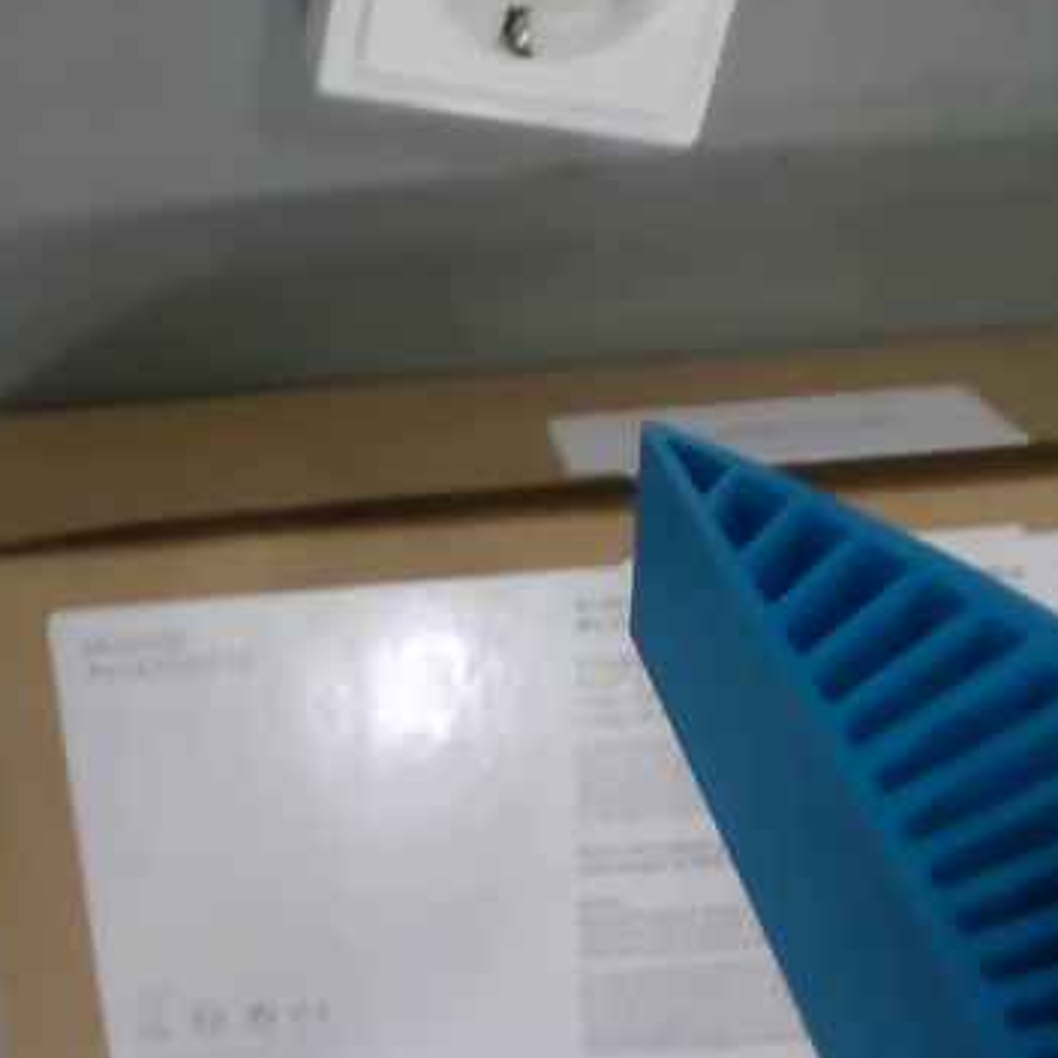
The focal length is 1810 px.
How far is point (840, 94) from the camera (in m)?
0.329
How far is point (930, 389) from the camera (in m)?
0.320
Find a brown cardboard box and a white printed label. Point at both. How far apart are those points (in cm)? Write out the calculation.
Brown cardboard box: pixel (401, 482), depth ≈ 30.0 cm
White printed label: pixel (942, 416), depth ≈ 30.6 cm
Gap in the image plane ≈ 9.2 cm
Depth gap = 30.6 - 30.0 = 0.6 cm
Straight-line distance = sqrt(gap in the image plane^2 + depth gap^2) = sqrt(9.2^2 + 0.6^2) = 9.2 cm
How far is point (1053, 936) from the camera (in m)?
0.097
